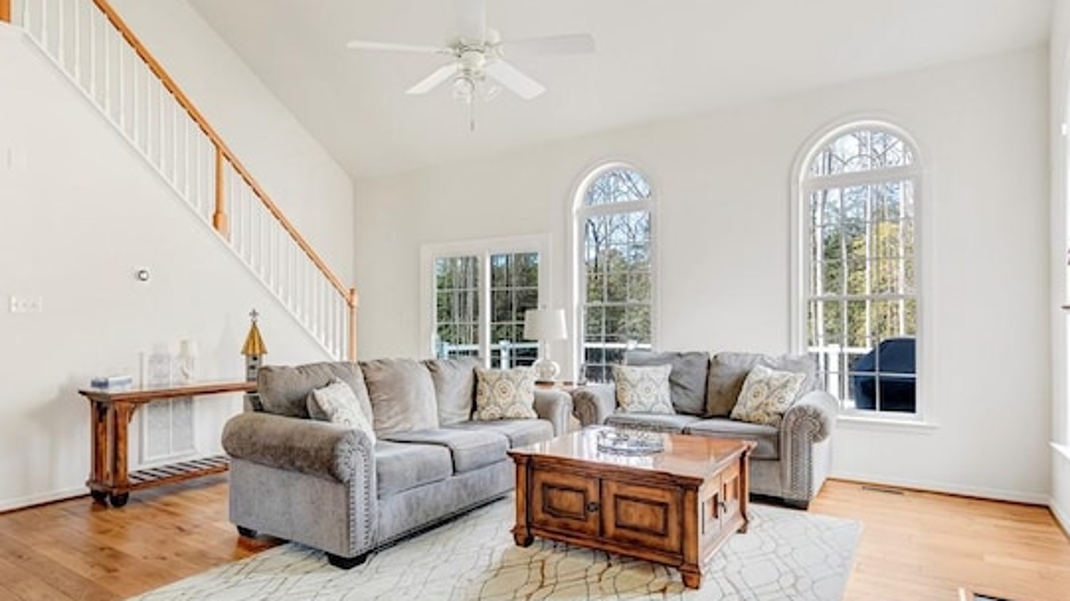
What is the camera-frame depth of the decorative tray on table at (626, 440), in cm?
359.0
